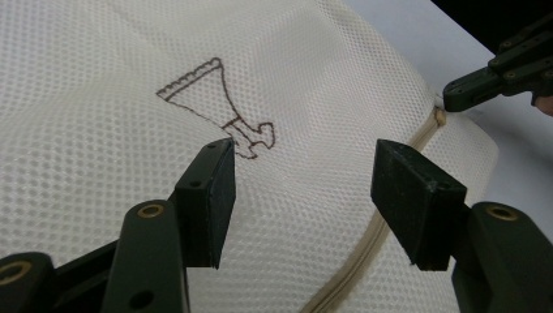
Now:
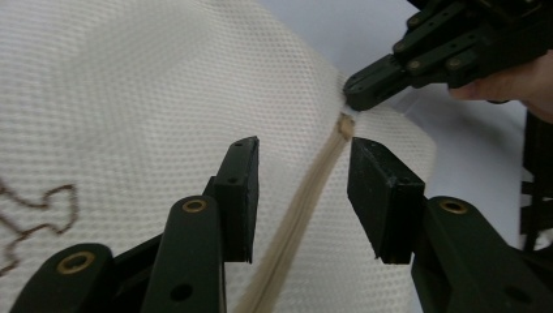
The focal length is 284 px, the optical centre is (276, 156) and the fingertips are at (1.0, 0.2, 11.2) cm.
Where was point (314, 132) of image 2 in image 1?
[413, 119]
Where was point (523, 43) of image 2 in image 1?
out of view
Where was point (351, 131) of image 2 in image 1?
[444, 121]
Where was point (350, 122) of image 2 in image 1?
[443, 114]
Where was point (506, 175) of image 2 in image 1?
out of view
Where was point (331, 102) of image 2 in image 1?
[427, 100]
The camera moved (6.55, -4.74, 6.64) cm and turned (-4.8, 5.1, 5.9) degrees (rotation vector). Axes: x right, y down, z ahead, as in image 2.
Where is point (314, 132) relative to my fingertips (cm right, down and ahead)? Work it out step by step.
Match in image 1: (413, 119)
Lens distortion: small
Without the rotation = (413, 119) rotated by (4.8, -5.1, -5.9) degrees = (379, 84)
Shift in x = 379 - 314 = 65 px
Pixels from centre = 379 - 276 = 103 px
Depth = (focal length * move right - pixels from centre * move ahead) / shift = (284 * 6.55 - 103 * 6.64) / 65 = (1860.2 - 683.92) / 65 = 1176.28 / 65 = 18.1 cm
Right of the camera = (x - centre x) * depth / focal length = (314 - 276) * 18.1 / 284 = 2.4 cm
Down from the camera = (y - centre y) * depth / focal length = (132 - 156) * 18.1 / 284 = -1.5 cm
Offset = (right, down, depth) - fingertips = (2.4, -1.5, 18.1) - (1.0, 0.2, 11.2) = (1.4, -1.7, 6.9) cm
If I closed now, would that point be between the fingertips? no
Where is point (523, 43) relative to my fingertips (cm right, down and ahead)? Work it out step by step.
Match in image 1: out of view, so can't triangulate
Depth by eye: about 15.7 cm
Right of the camera: about 13.8 cm
Down from the camera: about -6.3 cm
Offset = (right, down, depth) - fingertips = (13.8, -6.3, 15.7) - (1.0, 0.2, 11.2) = (12.8, -6.5, 4.5) cm
If I closed now, would that point be between the fingertips? no
